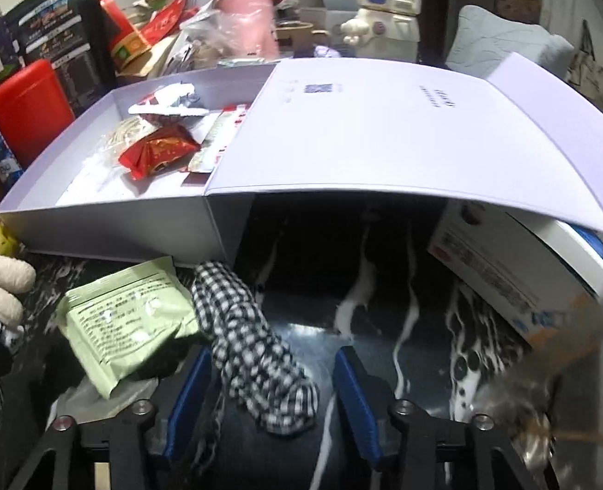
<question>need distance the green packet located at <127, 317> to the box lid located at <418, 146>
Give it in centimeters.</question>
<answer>16.0</answer>
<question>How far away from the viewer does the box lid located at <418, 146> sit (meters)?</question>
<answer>0.123</answer>
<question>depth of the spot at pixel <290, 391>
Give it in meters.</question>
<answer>0.099</answer>
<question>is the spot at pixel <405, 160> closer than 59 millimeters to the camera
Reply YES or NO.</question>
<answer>NO</answer>
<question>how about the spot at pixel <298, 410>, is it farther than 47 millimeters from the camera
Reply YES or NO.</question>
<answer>YES</answer>
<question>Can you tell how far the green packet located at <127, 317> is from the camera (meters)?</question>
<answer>0.112</answer>
